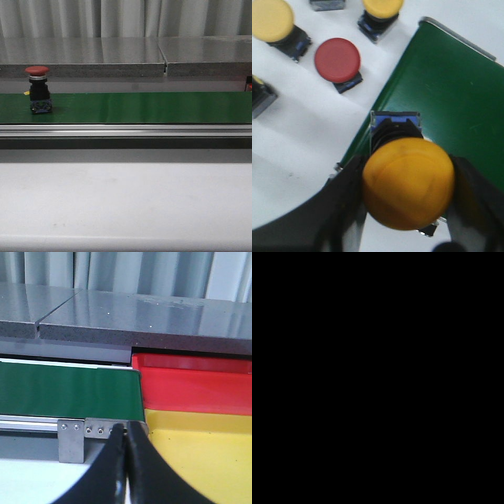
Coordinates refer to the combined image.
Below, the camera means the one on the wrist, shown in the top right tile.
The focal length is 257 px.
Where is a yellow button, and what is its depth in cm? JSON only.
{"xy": [408, 184], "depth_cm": 10.0}
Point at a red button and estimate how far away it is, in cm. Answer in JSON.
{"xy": [338, 60], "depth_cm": 21.8}
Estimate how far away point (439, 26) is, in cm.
24.0
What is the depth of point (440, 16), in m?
0.314
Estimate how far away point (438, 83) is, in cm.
24.0
